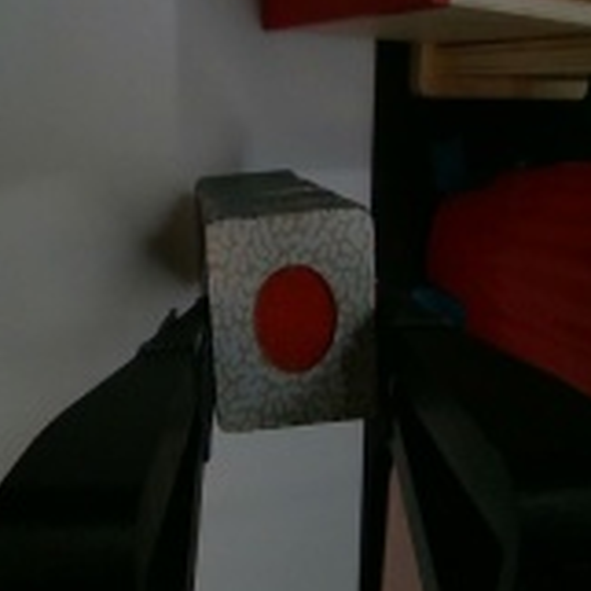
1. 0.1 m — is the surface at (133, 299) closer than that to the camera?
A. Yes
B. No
B
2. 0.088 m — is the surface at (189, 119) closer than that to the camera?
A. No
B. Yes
A
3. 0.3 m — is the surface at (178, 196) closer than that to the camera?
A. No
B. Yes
B
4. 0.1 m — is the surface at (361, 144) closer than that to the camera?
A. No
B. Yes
A
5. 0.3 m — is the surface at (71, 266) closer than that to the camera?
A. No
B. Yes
B
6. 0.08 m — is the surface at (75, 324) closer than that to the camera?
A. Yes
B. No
B
